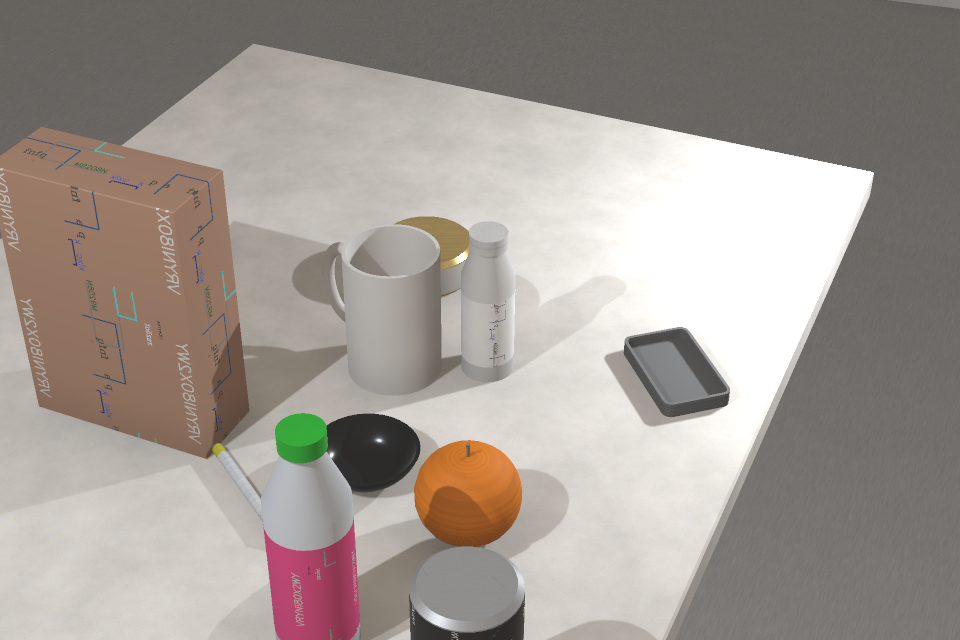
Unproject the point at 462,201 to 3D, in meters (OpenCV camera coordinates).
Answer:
(-0.017, -0.112, 1.412)

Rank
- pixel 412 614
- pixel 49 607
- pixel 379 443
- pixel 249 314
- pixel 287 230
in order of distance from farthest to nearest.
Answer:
pixel 287 230 → pixel 249 314 → pixel 379 443 → pixel 49 607 → pixel 412 614

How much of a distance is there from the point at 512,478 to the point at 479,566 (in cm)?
16.5

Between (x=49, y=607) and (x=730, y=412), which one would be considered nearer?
(x=49, y=607)

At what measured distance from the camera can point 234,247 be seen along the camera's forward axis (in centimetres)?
134.6

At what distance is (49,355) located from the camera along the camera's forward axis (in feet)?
3.675

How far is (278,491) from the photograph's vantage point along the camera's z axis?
877mm

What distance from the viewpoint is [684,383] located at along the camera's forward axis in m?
1.183

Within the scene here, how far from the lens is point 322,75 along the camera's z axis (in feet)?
5.325

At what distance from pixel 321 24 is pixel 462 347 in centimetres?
248.4

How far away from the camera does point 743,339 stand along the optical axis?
1.236 m

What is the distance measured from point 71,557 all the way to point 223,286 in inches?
8.51

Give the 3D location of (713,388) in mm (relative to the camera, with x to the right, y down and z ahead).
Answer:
(185, 54, 1178)

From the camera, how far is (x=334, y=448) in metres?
1.108

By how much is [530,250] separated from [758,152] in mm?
295

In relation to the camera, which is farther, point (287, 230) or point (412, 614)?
point (287, 230)

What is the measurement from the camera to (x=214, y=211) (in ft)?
3.391

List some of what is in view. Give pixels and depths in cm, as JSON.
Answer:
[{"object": "tray", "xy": [676, 372], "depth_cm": 119.5}, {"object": "box", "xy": [125, 288], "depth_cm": 104.4}]
